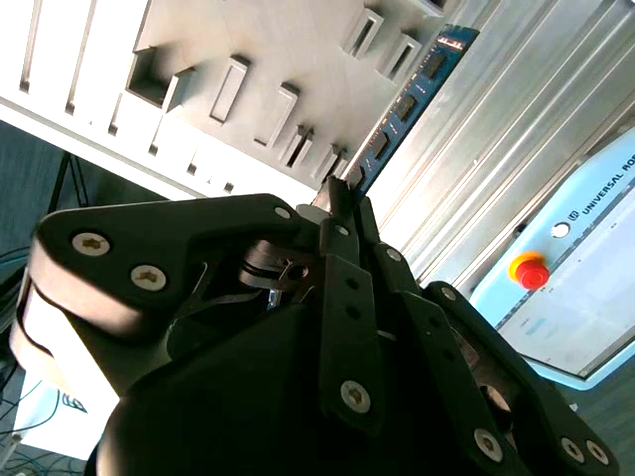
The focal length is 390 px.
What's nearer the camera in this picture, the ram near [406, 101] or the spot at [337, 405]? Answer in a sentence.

The spot at [337, 405] is closer to the camera.

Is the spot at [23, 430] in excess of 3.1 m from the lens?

No.

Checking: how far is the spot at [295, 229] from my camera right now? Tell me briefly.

0.116 m, roughly.

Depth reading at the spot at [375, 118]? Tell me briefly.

Close to 0.354 m.

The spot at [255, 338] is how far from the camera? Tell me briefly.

Approximately 0.076 m.

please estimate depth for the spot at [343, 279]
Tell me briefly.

Estimated at 0.098 m.

